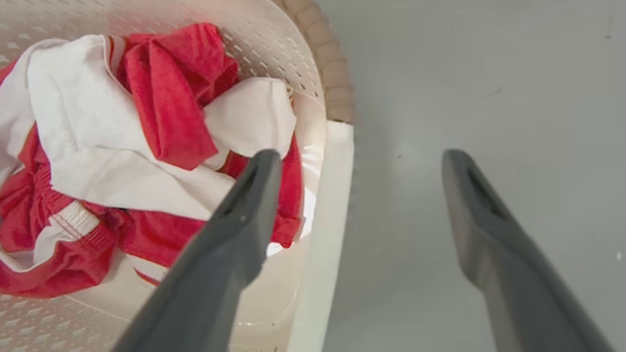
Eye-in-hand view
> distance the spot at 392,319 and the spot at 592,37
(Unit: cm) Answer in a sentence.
The direct distance between the spot at 392,319 and the spot at 592,37 works out to 24.1 cm.
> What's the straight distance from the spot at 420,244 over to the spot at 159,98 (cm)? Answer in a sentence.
A straight line from the spot at 420,244 to the spot at 159,98 would be 19.3 cm long.
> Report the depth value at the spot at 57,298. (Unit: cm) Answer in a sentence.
The camera is separated from the spot at 57,298 by 33.1 cm.
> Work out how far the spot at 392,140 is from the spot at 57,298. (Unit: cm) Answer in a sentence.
A straight line from the spot at 392,140 to the spot at 57,298 would be 27.5 cm long.
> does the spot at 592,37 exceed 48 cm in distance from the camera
no
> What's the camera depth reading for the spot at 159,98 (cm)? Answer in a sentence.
Relative to the camera, the spot at 159,98 sits at a depth of 24.3 cm.
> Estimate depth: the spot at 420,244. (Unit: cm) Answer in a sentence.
The distance from the camera to the spot at 420,244 comes out to 28.9 cm.
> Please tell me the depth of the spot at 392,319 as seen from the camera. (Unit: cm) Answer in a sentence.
The distance from the camera to the spot at 392,319 comes out to 29.3 cm.
